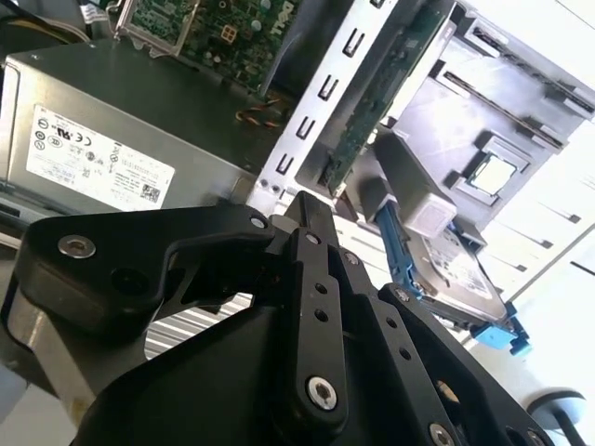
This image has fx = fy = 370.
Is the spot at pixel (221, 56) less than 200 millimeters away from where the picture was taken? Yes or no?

no

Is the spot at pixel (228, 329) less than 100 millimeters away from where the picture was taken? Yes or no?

yes

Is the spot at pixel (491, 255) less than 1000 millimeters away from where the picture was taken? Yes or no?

yes

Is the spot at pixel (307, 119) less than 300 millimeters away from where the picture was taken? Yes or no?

yes

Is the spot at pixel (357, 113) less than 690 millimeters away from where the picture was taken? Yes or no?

yes

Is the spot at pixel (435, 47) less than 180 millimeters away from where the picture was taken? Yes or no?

no

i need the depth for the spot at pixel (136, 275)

~73 millimeters

